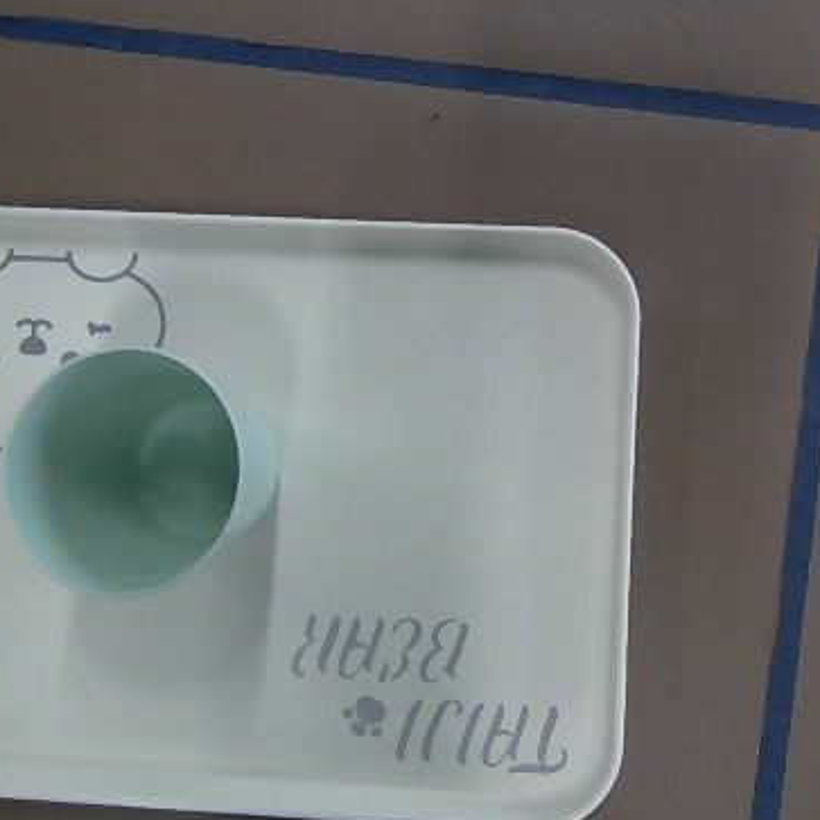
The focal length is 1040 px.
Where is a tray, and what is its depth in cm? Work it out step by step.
Pixel: (400, 653)
Edge pixels: (207, 810), (240, 219)
Size in the image = sqrt((240 - 207)^2 + (810 - 219)^2) = 592 px
Physical size ≈ 22.4 cm
Depth = focal length * physical size / size in the image = 1040 * 22.4 / 592 = 39.4 cm
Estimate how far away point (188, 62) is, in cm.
41.6
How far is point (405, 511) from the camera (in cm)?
40.0
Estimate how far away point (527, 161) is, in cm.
40.8
